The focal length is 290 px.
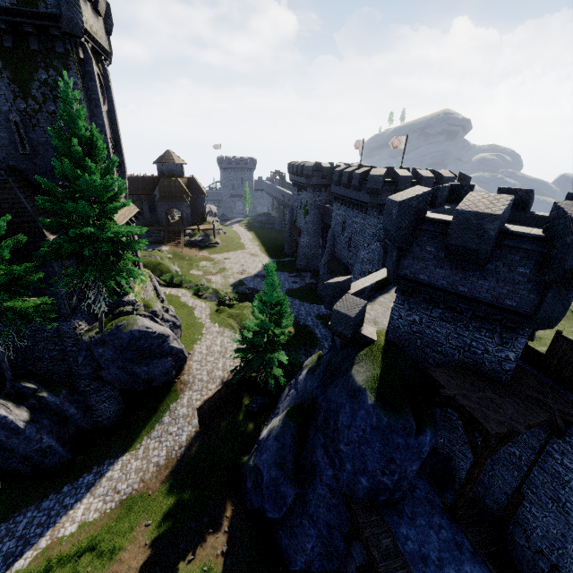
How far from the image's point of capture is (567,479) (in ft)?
34.1

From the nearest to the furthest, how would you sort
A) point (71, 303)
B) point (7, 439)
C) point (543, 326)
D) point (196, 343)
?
point (543, 326) < point (7, 439) < point (71, 303) < point (196, 343)

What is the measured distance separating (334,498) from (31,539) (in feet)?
53.2

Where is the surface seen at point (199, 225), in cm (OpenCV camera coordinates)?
(-1821, -1279, 5975)

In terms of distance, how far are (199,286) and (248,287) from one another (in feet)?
27.3

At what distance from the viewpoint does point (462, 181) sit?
29516 mm

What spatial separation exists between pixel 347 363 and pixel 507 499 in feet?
29.1

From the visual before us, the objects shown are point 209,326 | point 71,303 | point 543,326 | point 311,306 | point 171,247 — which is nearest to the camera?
point 543,326

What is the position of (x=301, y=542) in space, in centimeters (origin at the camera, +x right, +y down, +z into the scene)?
(71, 1236, 1385)

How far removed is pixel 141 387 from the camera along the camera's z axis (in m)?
21.5

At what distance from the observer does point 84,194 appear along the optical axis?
1398cm

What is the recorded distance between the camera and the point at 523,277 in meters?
9.43

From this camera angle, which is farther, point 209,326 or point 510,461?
point 209,326

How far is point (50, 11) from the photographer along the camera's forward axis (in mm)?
15078

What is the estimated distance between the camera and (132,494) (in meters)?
17.0

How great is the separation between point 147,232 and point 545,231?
57539mm

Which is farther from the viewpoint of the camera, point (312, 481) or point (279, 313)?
point (279, 313)

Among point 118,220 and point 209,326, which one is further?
point 209,326

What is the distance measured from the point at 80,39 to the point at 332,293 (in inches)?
820

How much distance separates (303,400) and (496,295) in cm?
1079

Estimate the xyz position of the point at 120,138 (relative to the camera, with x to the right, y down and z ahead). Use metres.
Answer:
(-12.86, -11.48, 22.19)

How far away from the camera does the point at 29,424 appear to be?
16.9 m

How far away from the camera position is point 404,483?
451 inches
